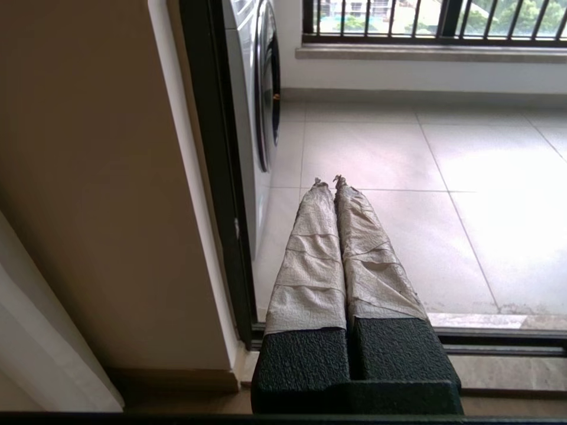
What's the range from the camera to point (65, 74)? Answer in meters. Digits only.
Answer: 0.383
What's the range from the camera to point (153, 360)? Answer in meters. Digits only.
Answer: 0.799
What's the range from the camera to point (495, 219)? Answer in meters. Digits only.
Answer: 1.315
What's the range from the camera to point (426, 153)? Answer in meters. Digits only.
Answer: 1.587
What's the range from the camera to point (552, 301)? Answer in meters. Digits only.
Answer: 1.074
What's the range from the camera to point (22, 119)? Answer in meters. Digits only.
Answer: 0.412
